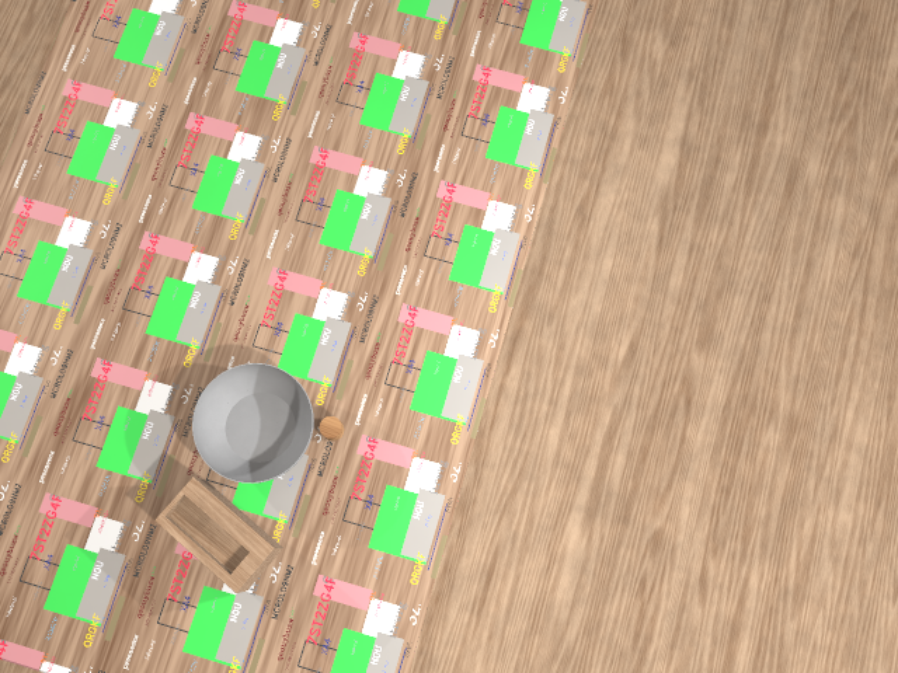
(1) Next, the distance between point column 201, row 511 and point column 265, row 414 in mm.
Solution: 139 millimetres.
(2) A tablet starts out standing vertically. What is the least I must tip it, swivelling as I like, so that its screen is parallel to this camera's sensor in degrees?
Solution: 77 degrees.
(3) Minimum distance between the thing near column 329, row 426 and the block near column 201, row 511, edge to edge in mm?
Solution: 130 millimetres.
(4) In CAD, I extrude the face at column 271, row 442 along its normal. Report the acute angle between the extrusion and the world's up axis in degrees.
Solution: 0 degrees.
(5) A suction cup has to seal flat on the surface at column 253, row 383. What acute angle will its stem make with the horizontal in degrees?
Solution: 45 degrees.
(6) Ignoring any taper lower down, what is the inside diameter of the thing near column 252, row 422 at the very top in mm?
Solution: 139 millimetres.
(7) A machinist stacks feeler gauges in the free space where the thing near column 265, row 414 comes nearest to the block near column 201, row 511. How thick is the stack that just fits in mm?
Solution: 19 millimetres.
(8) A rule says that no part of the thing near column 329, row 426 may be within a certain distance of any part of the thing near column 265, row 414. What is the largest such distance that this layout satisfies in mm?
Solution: 9 millimetres.
